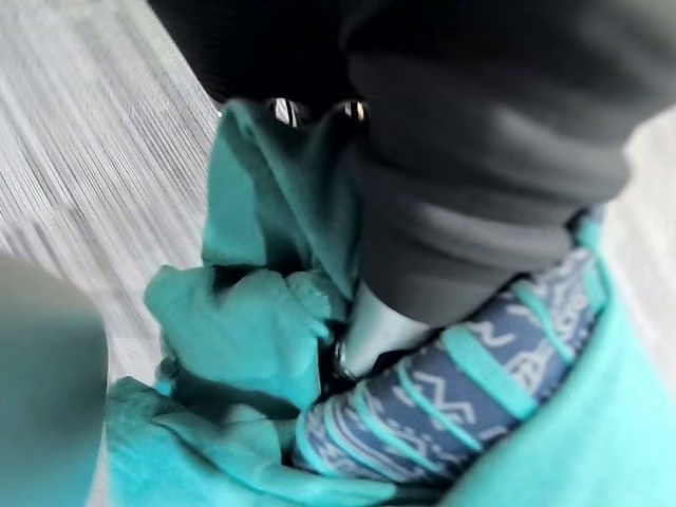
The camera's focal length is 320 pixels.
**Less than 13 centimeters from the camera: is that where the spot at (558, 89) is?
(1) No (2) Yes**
2

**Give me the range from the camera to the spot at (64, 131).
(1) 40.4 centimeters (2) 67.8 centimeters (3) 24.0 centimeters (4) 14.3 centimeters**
2

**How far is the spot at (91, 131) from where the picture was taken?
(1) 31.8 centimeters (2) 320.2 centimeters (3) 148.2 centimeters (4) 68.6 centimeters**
4

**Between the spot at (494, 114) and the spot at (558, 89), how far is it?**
1.4 centimeters

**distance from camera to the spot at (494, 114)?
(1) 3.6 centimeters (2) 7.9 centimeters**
2

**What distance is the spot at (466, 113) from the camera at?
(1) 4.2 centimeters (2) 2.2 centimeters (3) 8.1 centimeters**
3

